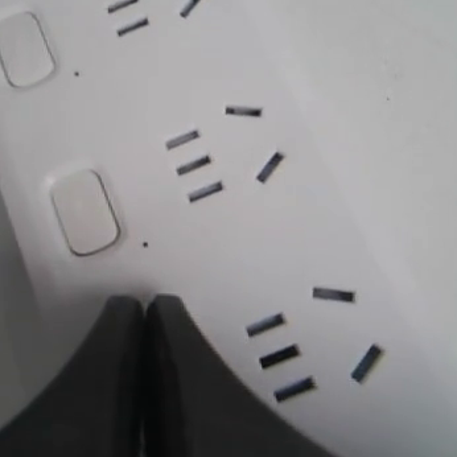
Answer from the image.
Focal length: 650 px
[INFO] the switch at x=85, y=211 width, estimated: 1.1cm
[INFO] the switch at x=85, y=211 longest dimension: 1.6cm
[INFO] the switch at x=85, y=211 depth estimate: 12.7cm
